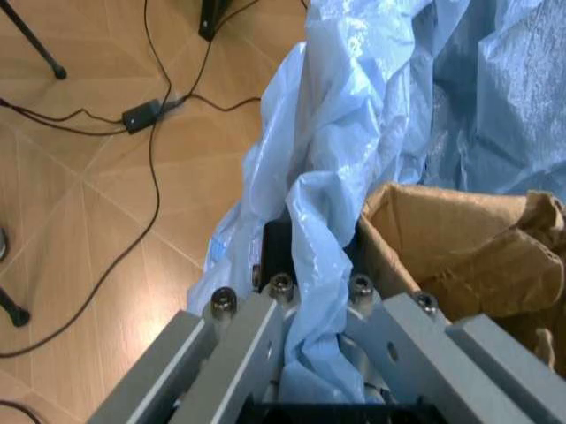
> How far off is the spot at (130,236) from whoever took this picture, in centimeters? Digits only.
84.5
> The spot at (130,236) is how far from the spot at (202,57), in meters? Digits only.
0.610
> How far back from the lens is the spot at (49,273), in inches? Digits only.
29.4
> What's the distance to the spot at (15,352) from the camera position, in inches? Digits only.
26.7
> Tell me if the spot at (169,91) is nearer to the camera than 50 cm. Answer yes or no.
no
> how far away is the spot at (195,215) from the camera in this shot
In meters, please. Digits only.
0.937
